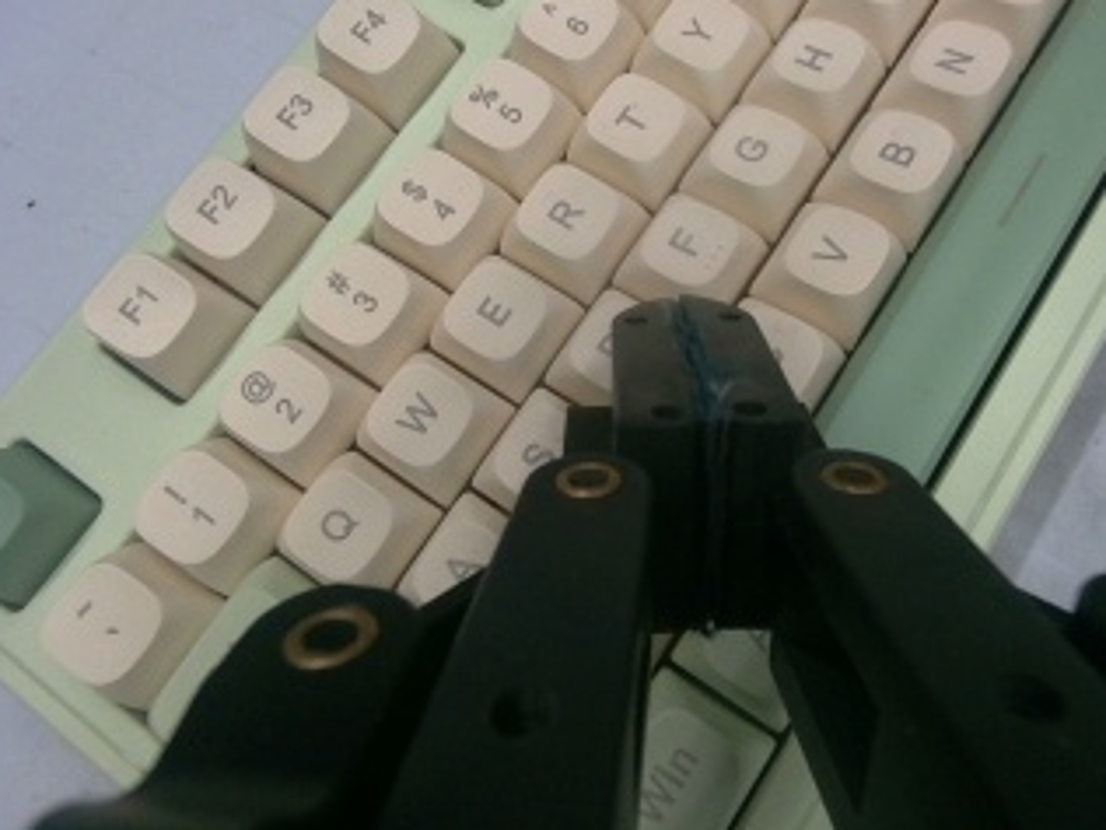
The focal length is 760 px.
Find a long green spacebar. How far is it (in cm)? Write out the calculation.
Pixel: (922, 362)
Endpoints: (959, 185), (1061, 246)
Size in pixels = √((1061 - 959)² + (246 - 185)²) = 119 px
True size ≈ 1.7 cm
Depth = focal length · true size / size in pixels = 760 · 1.7 / 119 = 10.9 cm
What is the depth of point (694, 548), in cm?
8.6
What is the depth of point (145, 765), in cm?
10.5
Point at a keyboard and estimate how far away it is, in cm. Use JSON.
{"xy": [880, 166], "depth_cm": 11.2}
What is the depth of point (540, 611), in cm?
6.1
